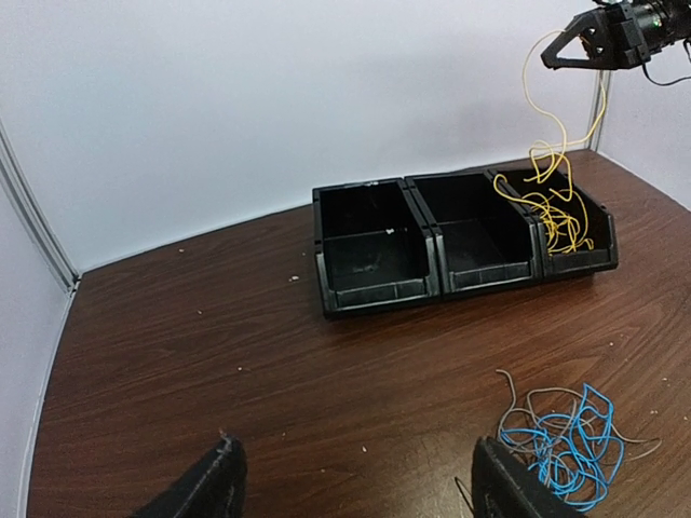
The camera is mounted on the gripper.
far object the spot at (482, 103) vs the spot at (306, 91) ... The spot at (482, 103).
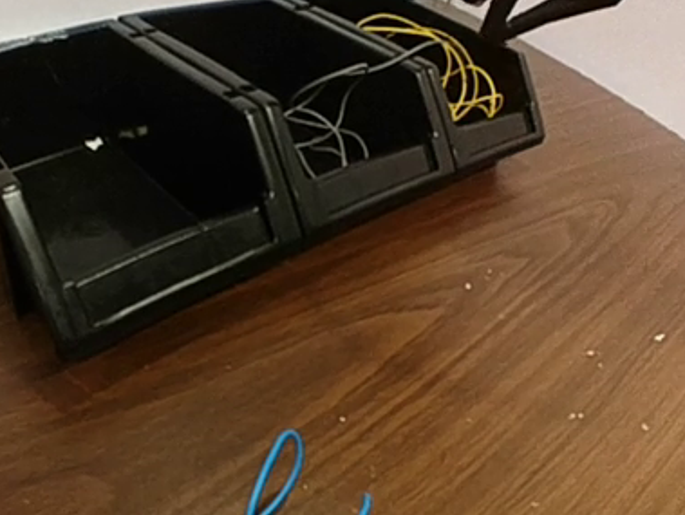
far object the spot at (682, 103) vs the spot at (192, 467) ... The spot at (682, 103).
